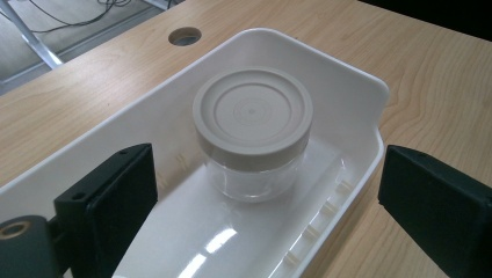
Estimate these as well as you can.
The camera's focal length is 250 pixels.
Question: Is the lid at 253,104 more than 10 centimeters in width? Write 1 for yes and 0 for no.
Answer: 0

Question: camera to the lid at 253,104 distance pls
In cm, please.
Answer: 17.2 centimeters

